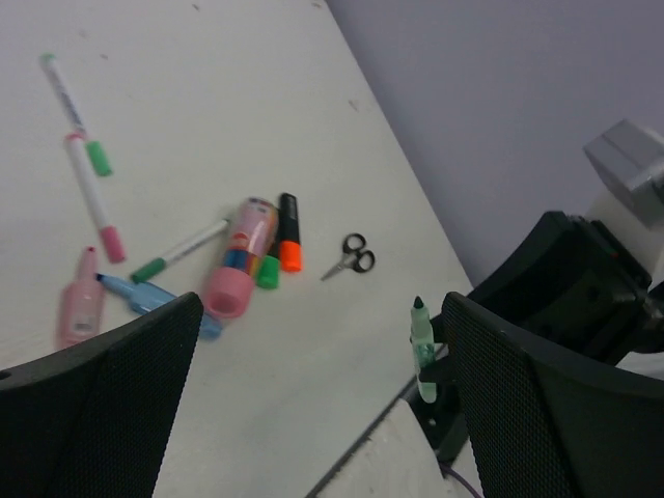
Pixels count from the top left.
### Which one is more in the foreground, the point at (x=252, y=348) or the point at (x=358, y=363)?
Looking at the point at (x=252, y=348) and the point at (x=358, y=363), the camera sits closer to the point at (x=252, y=348).

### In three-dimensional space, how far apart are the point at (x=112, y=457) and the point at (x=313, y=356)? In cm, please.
Measured in 3D, the distance from the point at (x=112, y=457) to the point at (x=313, y=356) is 37.4 cm.

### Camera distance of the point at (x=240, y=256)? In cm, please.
The point at (x=240, y=256) has a depth from the camera of 39.6 cm.

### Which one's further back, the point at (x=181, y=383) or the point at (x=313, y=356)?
Measured from the camera, the farther of the point at (x=181, y=383) and the point at (x=313, y=356) is the point at (x=313, y=356).

